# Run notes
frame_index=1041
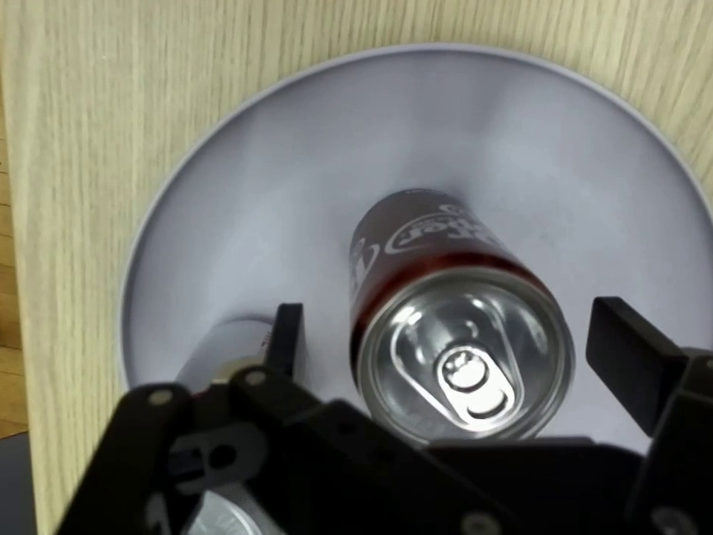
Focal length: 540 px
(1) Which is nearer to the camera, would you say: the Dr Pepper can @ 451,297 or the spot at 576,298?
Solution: The Dr Pepper can @ 451,297.
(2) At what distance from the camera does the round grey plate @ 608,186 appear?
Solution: 23 cm.
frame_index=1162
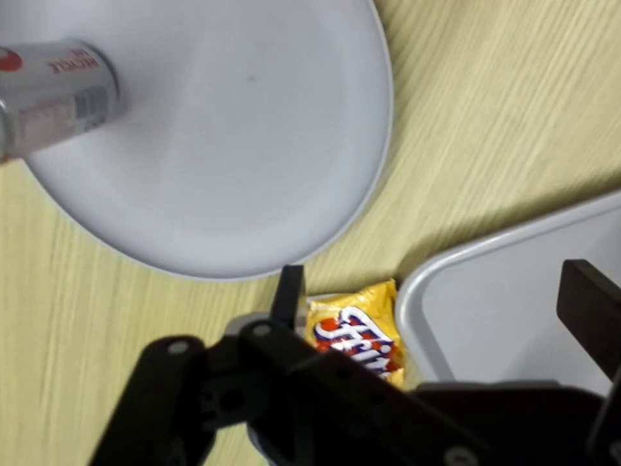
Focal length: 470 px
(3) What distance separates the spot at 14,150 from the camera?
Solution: 26 cm.
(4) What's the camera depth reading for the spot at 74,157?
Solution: 36 cm.
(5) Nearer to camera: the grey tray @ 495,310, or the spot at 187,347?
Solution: The spot at 187,347.
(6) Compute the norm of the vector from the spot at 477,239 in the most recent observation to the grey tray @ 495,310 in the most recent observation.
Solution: 7 cm.
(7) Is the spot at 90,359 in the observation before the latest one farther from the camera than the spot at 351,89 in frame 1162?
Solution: No.
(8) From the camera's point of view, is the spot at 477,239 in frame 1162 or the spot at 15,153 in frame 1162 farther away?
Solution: The spot at 477,239 in frame 1162.
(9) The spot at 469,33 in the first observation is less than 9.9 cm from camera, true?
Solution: No.
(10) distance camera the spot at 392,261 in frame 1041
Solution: 15 cm.
